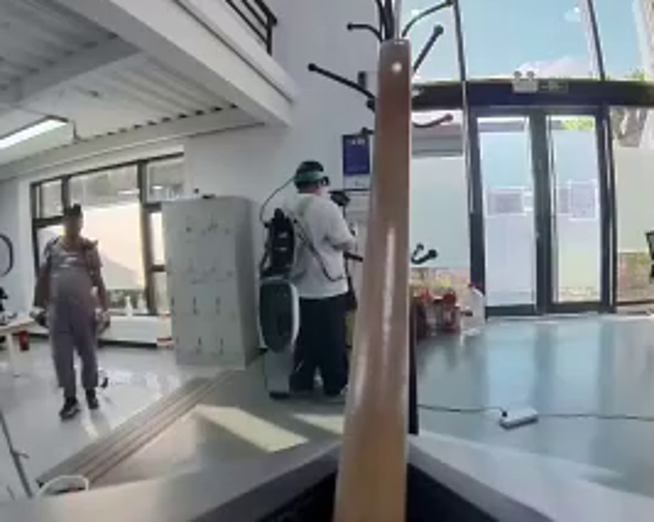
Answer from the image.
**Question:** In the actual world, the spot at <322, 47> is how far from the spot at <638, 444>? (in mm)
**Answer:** 4577 millimeters

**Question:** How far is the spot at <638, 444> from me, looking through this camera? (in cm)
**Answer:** 133.9 centimeters

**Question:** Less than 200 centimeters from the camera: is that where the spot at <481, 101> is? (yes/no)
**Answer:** No

